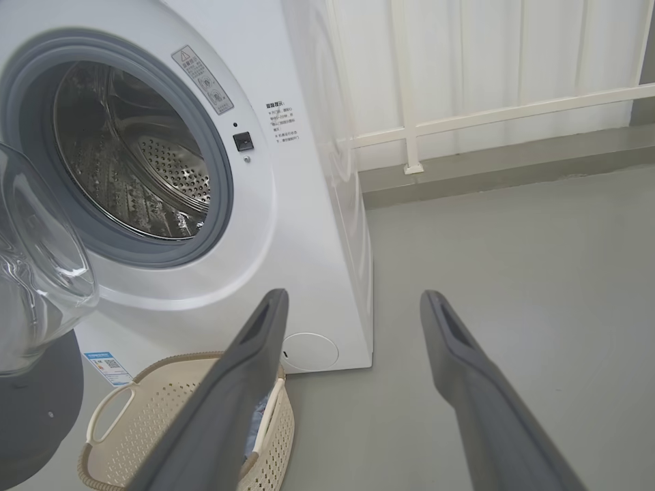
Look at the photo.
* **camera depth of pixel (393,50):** 47.2 in
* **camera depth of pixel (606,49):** 43.1 in
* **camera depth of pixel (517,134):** 52.3 in
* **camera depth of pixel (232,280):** 22.5 in
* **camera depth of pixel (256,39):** 15.0 in
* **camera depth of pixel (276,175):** 18.0 in
